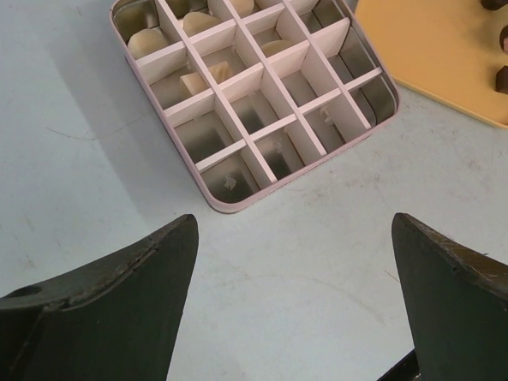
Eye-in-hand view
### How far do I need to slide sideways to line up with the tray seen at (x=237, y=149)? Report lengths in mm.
44 left

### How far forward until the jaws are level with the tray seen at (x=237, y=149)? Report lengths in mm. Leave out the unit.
112

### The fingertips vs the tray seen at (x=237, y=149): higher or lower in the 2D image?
lower

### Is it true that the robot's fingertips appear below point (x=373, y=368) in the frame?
no

